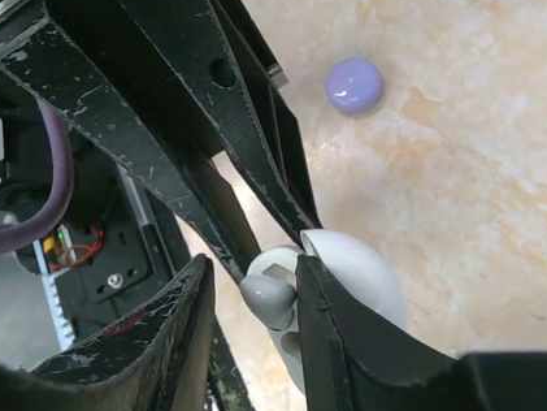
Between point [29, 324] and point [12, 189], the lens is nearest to point [12, 189].
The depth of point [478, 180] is 40.9 centimeters.
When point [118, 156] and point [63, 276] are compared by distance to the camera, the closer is point [118, 156].
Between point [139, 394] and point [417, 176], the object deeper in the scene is point [417, 176].
